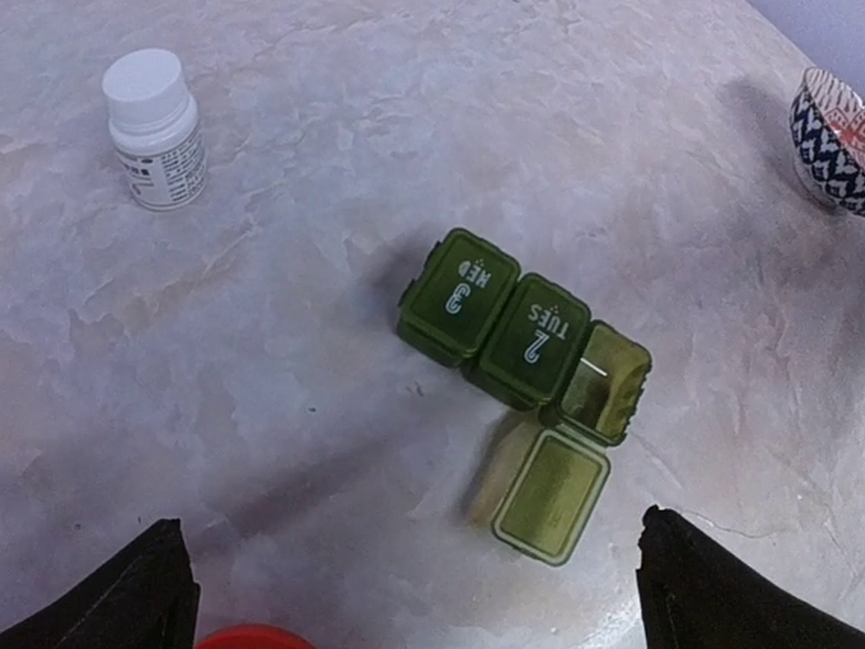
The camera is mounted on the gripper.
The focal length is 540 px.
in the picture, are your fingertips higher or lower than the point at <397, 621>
Higher.

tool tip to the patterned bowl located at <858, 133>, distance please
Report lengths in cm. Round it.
42 cm.

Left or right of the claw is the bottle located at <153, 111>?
Left.

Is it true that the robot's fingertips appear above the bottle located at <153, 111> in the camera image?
No.

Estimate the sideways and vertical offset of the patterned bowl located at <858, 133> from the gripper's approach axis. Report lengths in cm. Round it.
Right 34 cm, up 6 cm.

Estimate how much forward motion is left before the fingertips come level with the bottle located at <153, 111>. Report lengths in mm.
103 mm.

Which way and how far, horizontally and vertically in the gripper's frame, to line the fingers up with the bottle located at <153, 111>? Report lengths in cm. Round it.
Left 8 cm, up 7 cm.

